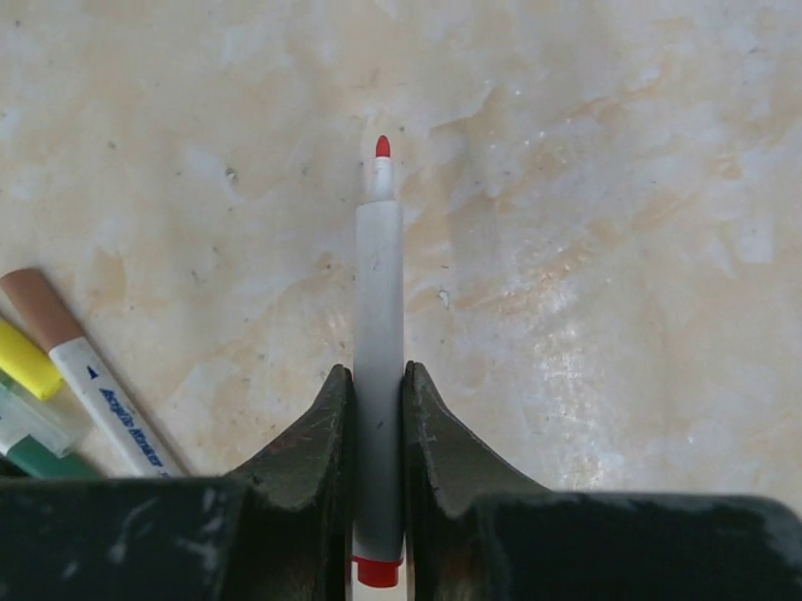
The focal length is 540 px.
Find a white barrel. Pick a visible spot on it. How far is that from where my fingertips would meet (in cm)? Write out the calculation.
Where the fingertips would meet: pixel (384, 378), depth ≈ 14.9 cm
White barrel: pixel (377, 237), depth ≈ 13.5 cm
Ahead = object depth − fingertip depth = 13.5 − 14.9 = -1.4 cm
Right of the fingertips ≈ -0.1 cm
Down from the fingertips ≈ -3.7 cm
Straight-line distance = √(ahead² + right² + down²) = √((-1.4)² + (-0.1)² + (-3.7)²) = 4.0 cm
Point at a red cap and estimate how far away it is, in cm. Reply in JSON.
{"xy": [377, 572], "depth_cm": 11.6}
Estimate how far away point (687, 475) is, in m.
0.183
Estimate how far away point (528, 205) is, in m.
0.182
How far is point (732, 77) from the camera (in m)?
0.178
